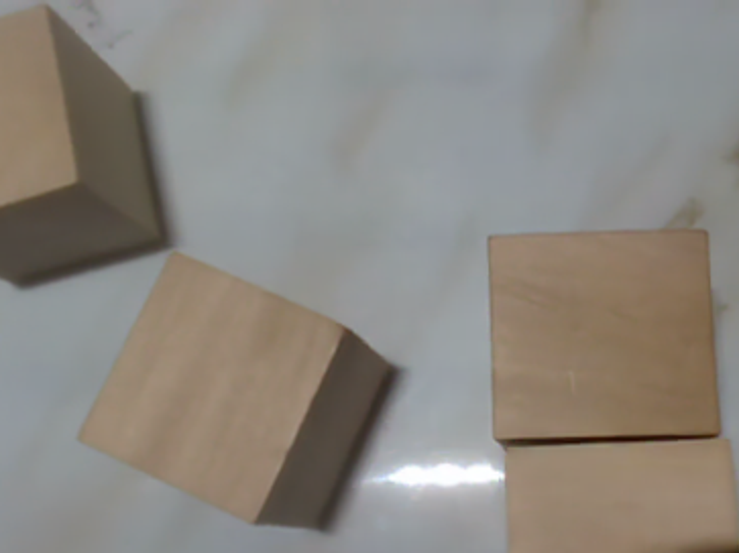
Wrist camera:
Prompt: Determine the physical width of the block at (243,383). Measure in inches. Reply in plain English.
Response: The true width of the block at (243,383) is 2.5in.

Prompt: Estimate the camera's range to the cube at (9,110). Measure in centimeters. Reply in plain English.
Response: The camera sees the cube at (9,110) at a depth of 23.0cm.

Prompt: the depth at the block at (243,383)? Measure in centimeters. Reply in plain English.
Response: The block at (243,383) has a depth from the camera of 21.3cm.

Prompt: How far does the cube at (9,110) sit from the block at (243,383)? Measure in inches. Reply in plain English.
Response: Measured in 3D, the distance from the block at (243,383) to the cube at (9,110) is 3.7in.

